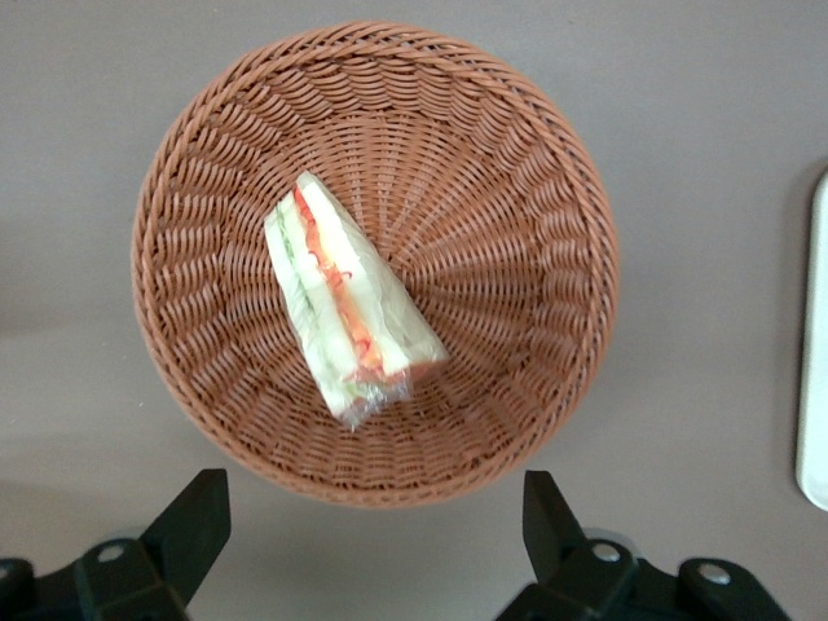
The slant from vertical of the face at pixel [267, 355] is 86 degrees.
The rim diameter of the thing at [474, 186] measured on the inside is 27 cm.
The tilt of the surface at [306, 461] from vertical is 32 degrees.
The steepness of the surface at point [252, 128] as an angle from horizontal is 62 degrees.
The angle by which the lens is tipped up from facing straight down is 13 degrees.
